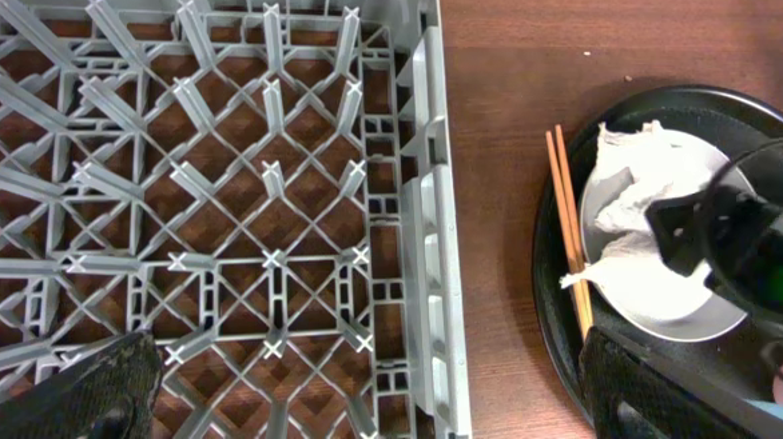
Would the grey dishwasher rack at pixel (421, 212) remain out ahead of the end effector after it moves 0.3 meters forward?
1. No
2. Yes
1
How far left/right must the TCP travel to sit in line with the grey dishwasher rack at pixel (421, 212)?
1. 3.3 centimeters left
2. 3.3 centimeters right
2
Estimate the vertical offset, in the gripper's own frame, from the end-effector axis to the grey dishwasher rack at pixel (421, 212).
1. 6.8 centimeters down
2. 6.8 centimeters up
1
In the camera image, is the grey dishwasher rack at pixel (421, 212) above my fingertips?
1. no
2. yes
2
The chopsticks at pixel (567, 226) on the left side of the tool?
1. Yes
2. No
2
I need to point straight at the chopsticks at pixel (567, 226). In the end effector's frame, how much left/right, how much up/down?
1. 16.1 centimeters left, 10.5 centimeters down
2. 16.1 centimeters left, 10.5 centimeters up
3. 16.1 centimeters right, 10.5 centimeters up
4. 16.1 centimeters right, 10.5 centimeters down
4
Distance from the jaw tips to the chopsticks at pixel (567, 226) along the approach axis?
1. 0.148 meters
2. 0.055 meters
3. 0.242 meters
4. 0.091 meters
3
